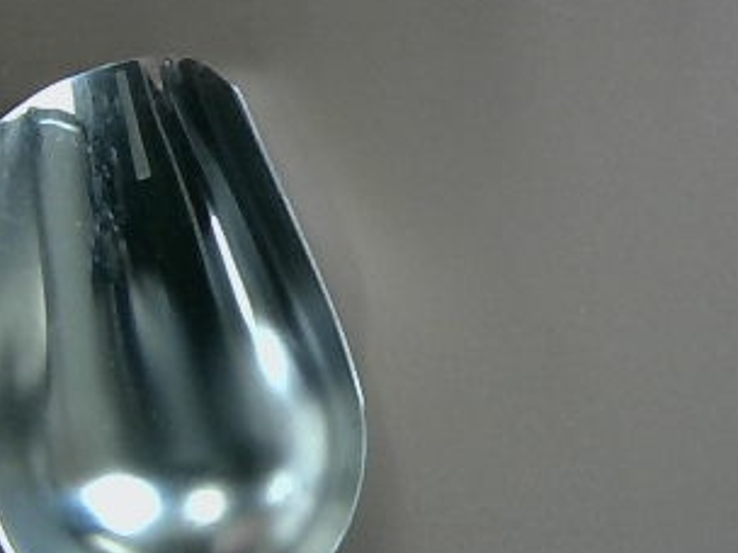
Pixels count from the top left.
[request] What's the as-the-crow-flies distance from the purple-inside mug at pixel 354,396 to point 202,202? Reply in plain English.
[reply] I don't see any purple-inside mug in this image.
[request] Estimate the real-world distance between point 314,255 and point 341,512. Reply in plain English.
[reply] Point 314,255 and point 341,512 are 7.1cm apart.
[request] Give a pixel on the metal scoop, and its distance along the optical axis in cm.
[reply] 163,352, 30.3cm
[request] Guess how far point 253,246 is from the lens. Reply in plain English.
[reply] The photo places point 253,246 at a depth of 29.6cm.
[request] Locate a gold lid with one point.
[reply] I can't answer that: there isn't a gold lid in the photo.
